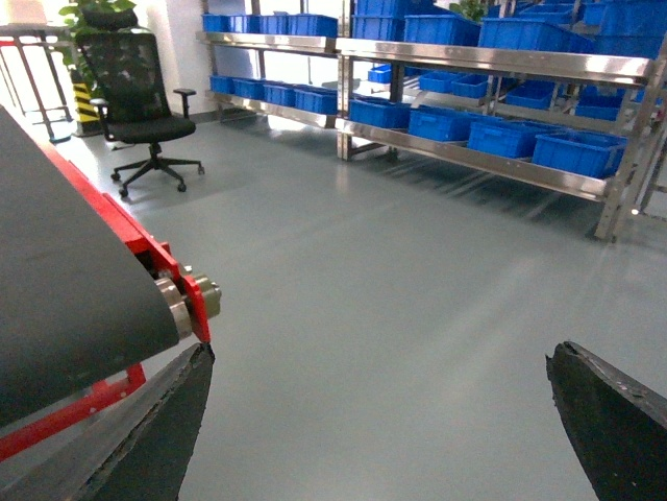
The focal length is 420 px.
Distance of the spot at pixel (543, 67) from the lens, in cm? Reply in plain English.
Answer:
The spot at pixel (543, 67) sits 204.3 centimetres from the camera.
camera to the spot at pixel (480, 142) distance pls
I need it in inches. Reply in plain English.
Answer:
From the viewpoint of this photo, the spot at pixel (480, 142) is 97.8 inches away.
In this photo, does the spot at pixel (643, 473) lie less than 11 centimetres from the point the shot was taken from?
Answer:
yes
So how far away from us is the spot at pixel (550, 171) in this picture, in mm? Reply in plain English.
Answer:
The spot at pixel (550, 171) is at a depth of 2212 millimetres.
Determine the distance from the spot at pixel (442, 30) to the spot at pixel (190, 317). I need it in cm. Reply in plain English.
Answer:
The 3D distance between the spot at pixel (442, 30) and the spot at pixel (190, 317) comes to 244.3 centimetres.
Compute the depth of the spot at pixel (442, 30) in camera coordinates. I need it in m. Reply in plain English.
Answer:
In this image, the depth of the spot at pixel (442, 30) is roughly 2.387 metres.
